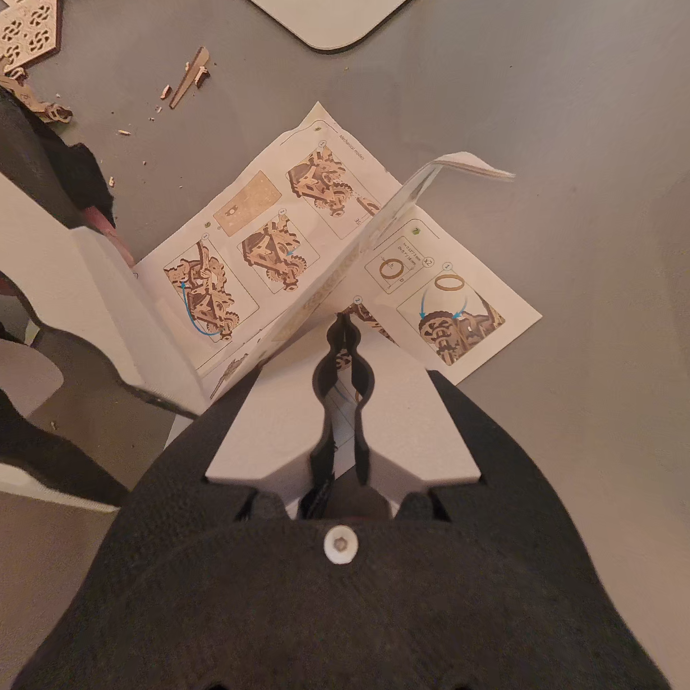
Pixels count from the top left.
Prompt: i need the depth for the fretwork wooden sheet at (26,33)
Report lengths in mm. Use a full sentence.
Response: Measured from the camera, the fretwork wooden sheet at (26,33) is 289 millimetres away.

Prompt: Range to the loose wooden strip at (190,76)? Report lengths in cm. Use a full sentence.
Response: In camera coordinates, the loose wooden strip at (190,76) has a depth of 22.8 centimetres.

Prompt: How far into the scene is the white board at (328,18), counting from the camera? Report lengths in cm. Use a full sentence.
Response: The white board at (328,18) is at a depth of 20.6 centimetres.

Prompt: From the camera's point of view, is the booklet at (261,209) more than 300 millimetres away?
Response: No

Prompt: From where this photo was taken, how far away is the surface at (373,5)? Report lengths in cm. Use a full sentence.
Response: The estimated depth of the surface at (373,5) from the camera is 19.9 centimetres.

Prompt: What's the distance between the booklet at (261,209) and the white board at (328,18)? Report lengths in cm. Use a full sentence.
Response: A string stretched from the booklet at (261,209) to the white board at (328,18) would measure 15.3 centimetres.

